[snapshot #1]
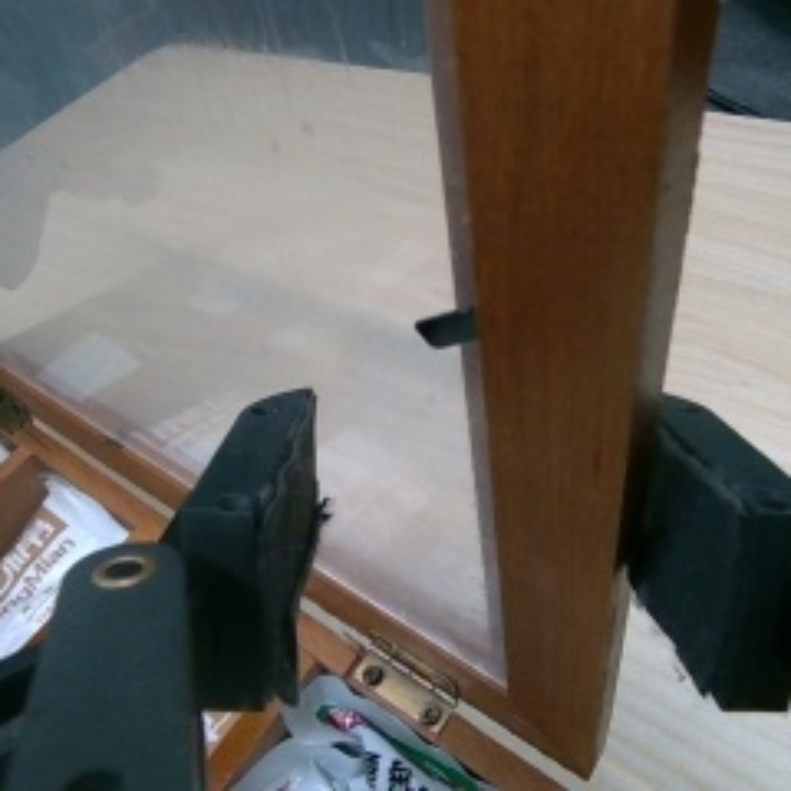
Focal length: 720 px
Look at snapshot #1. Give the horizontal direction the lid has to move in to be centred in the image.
right
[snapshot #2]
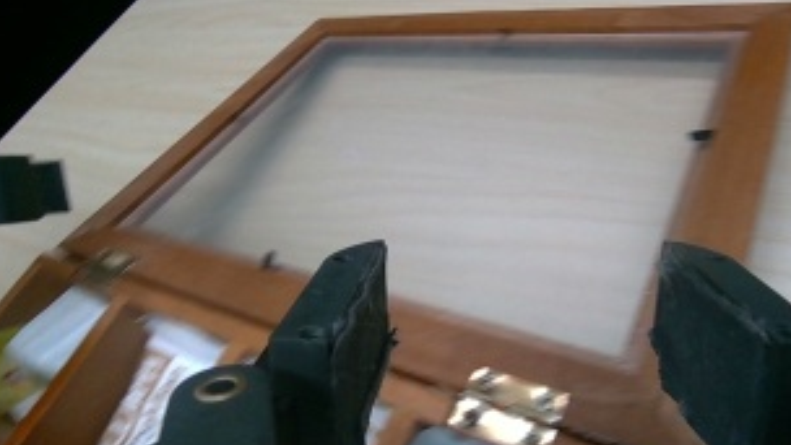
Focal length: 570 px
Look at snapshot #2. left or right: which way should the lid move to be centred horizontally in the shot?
left
